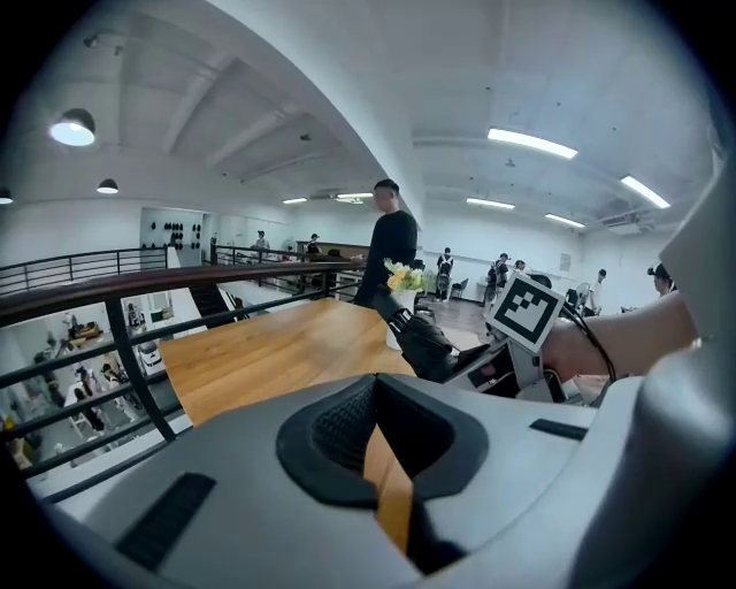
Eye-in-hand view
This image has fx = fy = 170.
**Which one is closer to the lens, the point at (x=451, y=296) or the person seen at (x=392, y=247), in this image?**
Going with the person seen at (x=392, y=247).

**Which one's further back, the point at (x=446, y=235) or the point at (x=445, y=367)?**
The point at (x=446, y=235), I'd say.

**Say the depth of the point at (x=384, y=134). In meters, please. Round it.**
Depth: 1.7 m.

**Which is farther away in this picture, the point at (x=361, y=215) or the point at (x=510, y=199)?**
It would be the point at (x=361, y=215).

